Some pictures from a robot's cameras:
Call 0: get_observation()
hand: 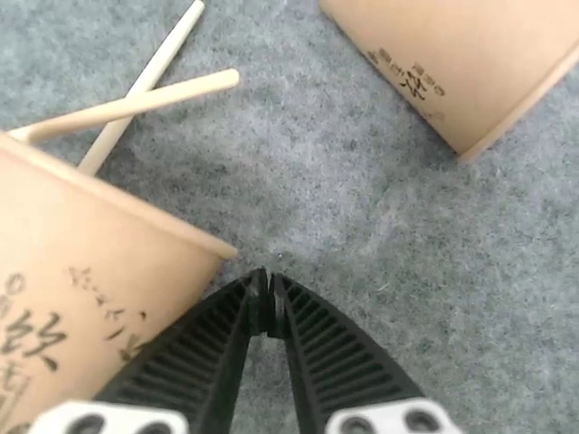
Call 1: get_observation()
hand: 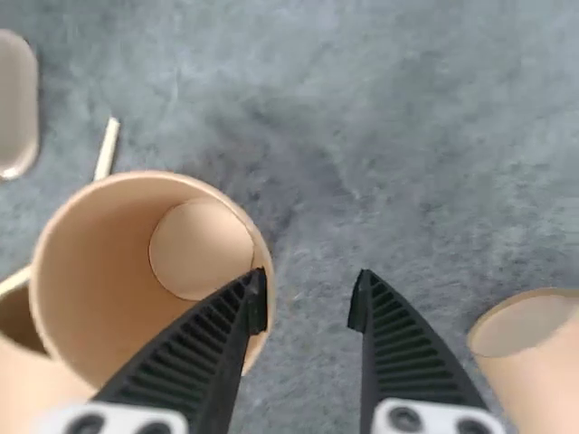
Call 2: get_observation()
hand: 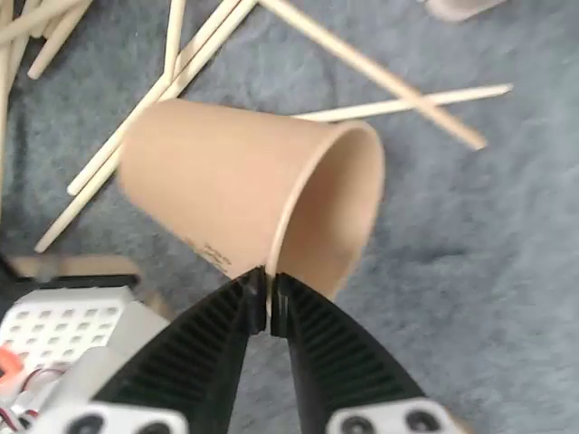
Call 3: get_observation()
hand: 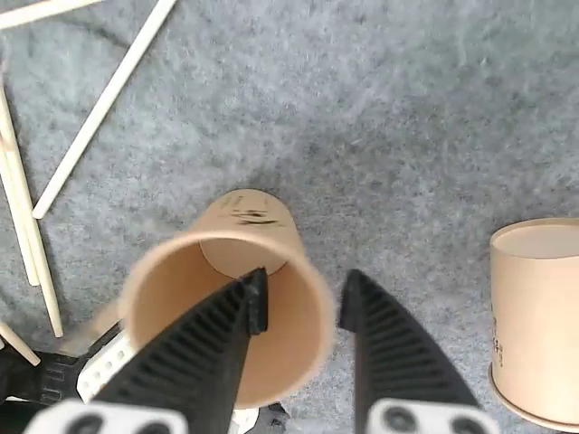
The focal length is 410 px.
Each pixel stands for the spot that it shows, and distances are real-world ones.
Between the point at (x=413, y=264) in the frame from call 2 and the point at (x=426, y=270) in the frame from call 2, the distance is 1.0 centimetres.
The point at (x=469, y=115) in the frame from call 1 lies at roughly 20.6 centimetres from the camera.
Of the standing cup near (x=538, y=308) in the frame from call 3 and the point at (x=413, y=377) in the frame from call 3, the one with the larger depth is the standing cup near (x=538, y=308) in the frame from call 3.
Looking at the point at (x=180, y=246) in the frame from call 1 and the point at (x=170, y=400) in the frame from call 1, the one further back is the point at (x=180, y=246) in the frame from call 1.
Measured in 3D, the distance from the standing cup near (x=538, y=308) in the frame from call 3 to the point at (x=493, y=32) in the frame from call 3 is 13.0 centimetres.
